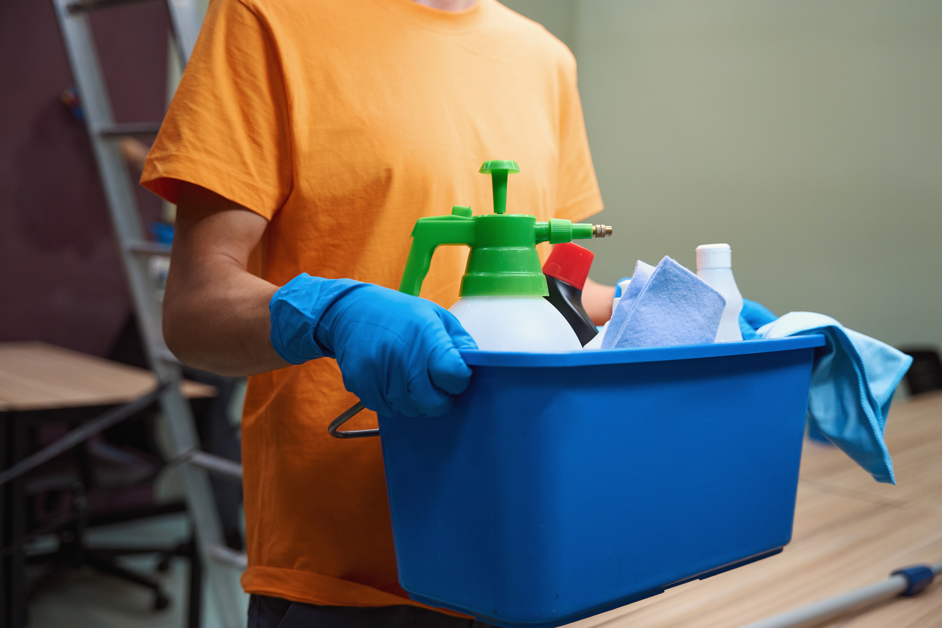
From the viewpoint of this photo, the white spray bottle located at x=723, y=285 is 107.2 cm away.
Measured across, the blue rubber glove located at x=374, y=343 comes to 9.5 cm.
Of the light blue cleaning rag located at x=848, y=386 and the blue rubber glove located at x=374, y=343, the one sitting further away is the light blue cleaning rag.
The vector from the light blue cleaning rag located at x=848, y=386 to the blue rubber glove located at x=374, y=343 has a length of 52.9 cm.
